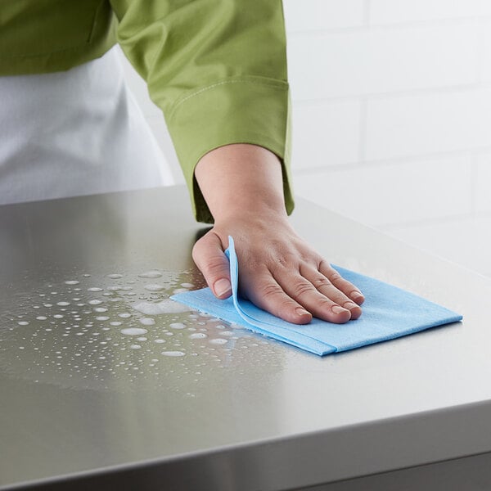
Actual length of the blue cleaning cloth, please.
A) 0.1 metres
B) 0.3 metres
B
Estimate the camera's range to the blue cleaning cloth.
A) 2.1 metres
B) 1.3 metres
B
